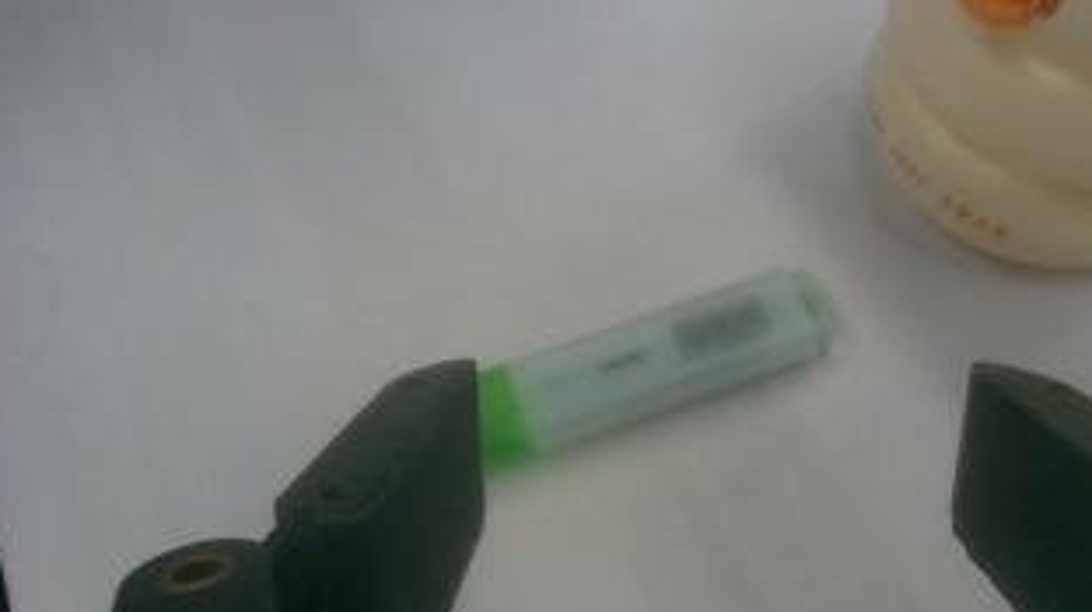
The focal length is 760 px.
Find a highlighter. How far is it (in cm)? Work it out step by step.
Location: (663, 361)
Endpoints: (635, 321), (666, 410)
Apparent size = sqrt((666 - 635)**2 + (410 - 321)**2) = 94 px
Real size ~ 2.4 cm
Depth = focal length * real size / apparent size = 760 * 2.4 / 94 = 19.4 cm
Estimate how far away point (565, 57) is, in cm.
24.9
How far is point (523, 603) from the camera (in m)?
0.18
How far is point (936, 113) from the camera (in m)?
0.18
